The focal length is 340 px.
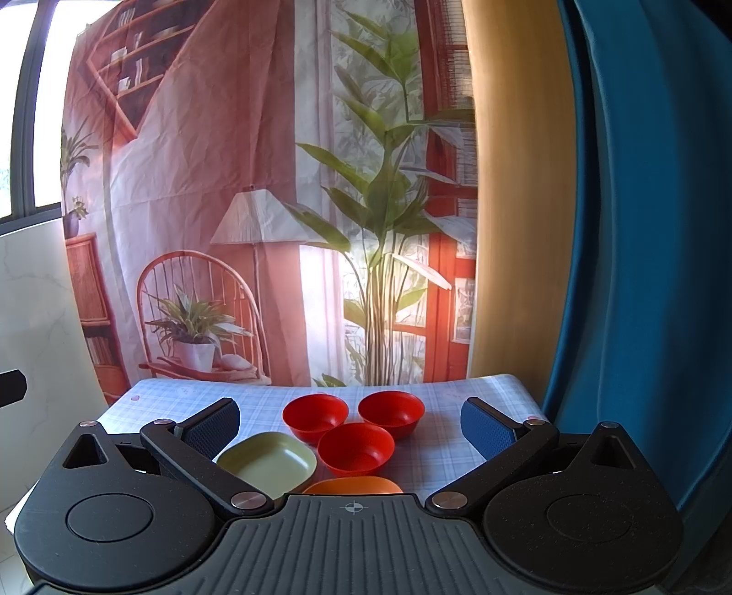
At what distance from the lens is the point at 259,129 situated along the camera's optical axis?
25.90 inches

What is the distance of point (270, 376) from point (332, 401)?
0.318 m

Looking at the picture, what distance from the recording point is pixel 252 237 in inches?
29.46

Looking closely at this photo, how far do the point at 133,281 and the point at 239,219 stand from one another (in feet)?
1.306

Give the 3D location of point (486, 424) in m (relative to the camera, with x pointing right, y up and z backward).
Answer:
(0.048, -0.037, -0.111)

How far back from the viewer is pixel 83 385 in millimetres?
1034

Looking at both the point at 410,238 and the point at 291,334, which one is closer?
the point at 410,238

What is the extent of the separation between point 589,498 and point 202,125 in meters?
0.887

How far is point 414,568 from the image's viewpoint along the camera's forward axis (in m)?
0.040

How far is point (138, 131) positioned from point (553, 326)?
47.56 inches

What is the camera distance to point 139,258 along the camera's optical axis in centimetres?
80.9

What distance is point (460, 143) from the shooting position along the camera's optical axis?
2.025 ft

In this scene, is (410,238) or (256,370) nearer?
(410,238)

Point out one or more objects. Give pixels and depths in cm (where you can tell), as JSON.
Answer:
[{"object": "checked tablecloth", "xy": [439, 453], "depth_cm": 52.9}, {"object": "wooden post", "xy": [513, 229], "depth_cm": 73.1}, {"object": "blue curtain", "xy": [641, 229]}, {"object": "orange plate", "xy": [352, 485], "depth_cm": 44.7}, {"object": "green square plate", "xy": [270, 462], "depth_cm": 52.3}]

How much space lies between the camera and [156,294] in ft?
2.751

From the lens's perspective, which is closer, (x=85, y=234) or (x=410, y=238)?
(x=410, y=238)

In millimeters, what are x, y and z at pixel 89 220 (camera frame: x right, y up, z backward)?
(-796, 305, -785)

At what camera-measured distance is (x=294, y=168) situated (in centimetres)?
68.2
